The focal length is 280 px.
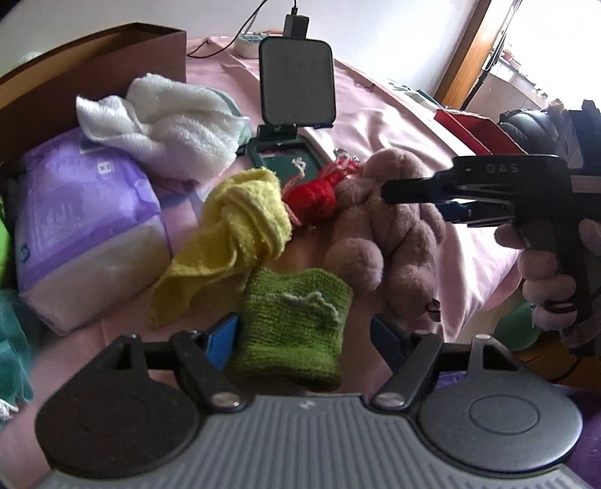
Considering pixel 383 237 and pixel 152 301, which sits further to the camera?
pixel 383 237

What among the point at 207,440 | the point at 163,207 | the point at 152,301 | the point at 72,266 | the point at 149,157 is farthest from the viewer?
the point at 163,207

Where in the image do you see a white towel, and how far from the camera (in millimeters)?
(169, 128), 174 millimeters

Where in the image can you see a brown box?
[94,72]

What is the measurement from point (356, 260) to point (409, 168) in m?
0.098

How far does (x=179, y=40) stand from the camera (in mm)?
199

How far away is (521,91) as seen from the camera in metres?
1.529

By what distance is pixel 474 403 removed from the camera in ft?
0.170

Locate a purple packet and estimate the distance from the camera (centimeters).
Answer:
[83,226], 10.9 centimeters

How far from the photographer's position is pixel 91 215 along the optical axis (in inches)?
4.49

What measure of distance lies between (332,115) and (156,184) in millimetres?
167

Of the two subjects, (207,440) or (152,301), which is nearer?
(207,440)

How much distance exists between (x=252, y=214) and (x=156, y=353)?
9.3cm

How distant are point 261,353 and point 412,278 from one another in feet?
0.350

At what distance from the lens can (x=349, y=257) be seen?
170 millimetres

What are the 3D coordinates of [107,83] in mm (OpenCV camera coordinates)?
(-182, -150, 168)

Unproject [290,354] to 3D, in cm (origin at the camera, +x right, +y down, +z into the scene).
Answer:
(-0.9, 4.7, 12.1)

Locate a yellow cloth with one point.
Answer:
(233, 233)

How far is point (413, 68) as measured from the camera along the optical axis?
39.29 inches

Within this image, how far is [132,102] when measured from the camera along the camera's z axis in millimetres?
168

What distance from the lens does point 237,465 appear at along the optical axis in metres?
0.040
